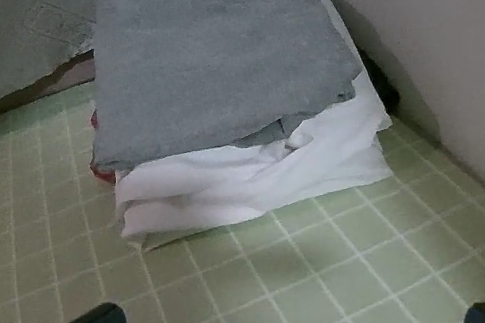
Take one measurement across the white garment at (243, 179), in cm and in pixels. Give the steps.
True size ≈ 21.1 cm
Endpoints: (122, 230), (388, 119)
Apparent size = √((388 - 122)² + (230 - 119)²) = 288 px
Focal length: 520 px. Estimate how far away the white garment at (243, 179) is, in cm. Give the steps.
Depth = focal length · true size / apparent size = 520 · 21.1 / 288 = 38.1 cm
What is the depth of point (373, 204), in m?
0.400
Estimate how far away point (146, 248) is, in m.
0.379
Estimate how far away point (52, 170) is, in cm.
48.3
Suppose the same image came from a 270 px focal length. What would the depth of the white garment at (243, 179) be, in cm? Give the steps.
Depth = focal length · true size / apparent size = 270 · 21.1 / 288 = 19.8 cm
